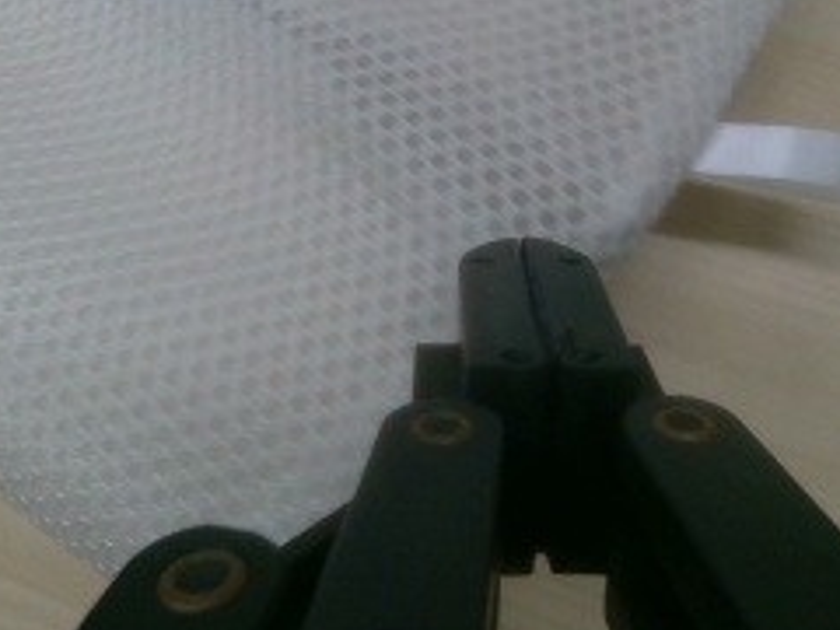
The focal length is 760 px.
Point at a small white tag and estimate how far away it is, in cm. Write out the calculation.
Location: (789, 159)
Endpoints: (787, 190), (796, 127)
Size in pixels = sqrt((796 - 787)^2 + (190 - 127)^2) = 64 px
True size: about 1.3 cm
Distance from the camera = focal length * true size / size in pixels = 760 * 1.3 / 64 = 15.4 cm
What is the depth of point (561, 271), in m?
0.102
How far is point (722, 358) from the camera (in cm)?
15.8
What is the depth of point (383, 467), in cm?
6.5
